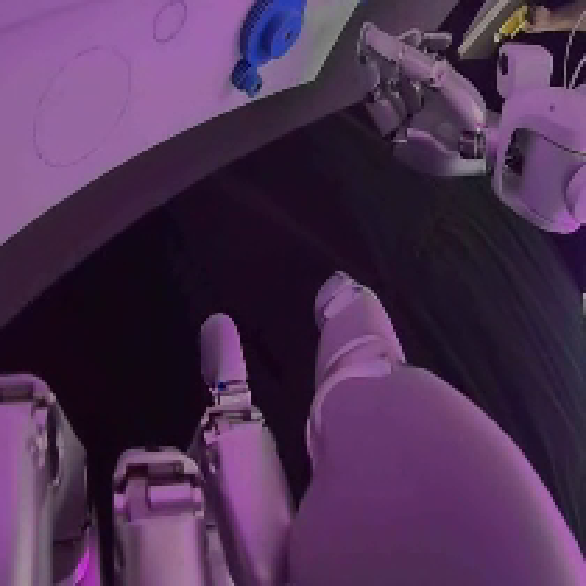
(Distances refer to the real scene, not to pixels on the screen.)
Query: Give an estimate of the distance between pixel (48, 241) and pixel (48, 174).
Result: 0.063 m
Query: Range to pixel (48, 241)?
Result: 0.246 m
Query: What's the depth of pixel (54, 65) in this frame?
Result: 0.156 m
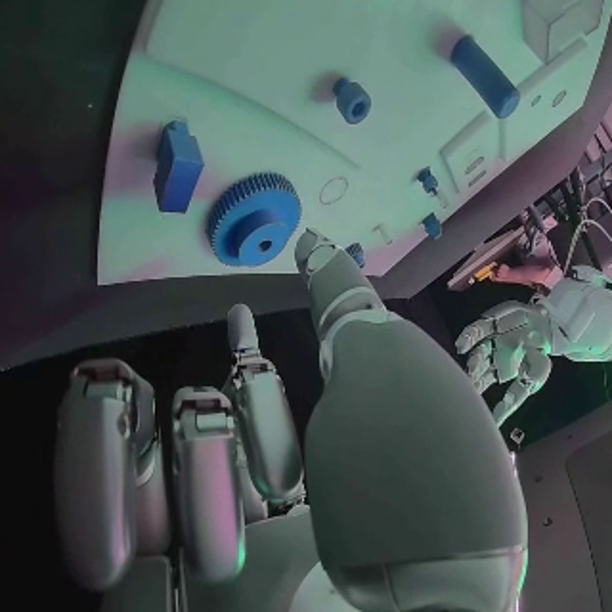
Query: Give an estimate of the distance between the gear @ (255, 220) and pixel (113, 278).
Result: 0.093 m
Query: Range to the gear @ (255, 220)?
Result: 0.145 m
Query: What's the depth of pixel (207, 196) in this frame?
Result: 0.135 m
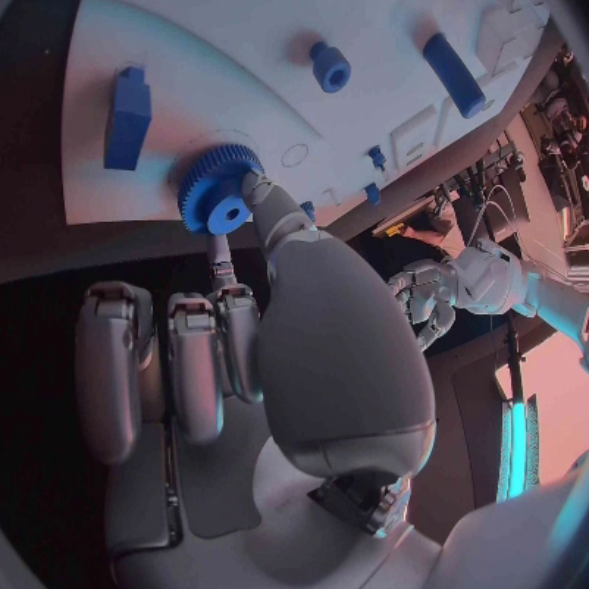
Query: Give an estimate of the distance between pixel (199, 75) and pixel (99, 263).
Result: 0.177 m
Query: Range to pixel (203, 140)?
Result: 0.086 m
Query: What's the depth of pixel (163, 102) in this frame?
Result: 0.055 m
